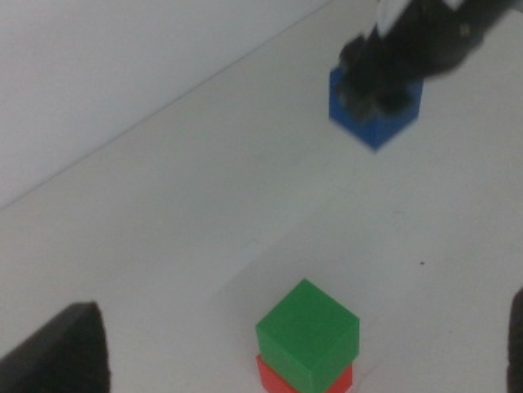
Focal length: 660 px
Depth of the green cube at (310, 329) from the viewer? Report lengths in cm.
42.4
